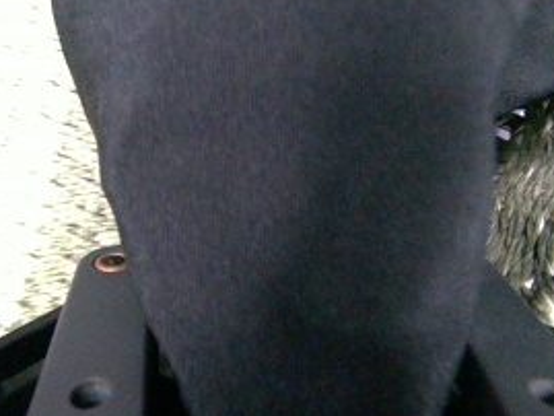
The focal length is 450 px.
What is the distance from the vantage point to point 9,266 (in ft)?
0.64

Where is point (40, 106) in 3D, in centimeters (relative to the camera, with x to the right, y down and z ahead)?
(-10.1, -4.3, 18.0)

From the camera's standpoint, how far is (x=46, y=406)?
5.1cm

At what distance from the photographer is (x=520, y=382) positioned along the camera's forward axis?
0.197 ft

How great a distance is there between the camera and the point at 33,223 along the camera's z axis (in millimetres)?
191

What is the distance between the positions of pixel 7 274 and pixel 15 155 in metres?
0.06

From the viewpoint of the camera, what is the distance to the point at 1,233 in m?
0.19

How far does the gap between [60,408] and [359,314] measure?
38 millimetres

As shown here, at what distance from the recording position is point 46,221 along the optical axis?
0.19 meters

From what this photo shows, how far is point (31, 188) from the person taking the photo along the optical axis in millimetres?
187

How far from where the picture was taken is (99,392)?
0.06 metres

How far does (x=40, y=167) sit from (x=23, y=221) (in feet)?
0.09

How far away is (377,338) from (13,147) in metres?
0.18

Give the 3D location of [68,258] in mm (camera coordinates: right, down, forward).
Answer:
(-94, 23, 194)

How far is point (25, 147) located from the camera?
18.3 centimetres

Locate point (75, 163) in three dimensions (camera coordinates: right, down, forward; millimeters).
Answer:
(-88, -19, 185)
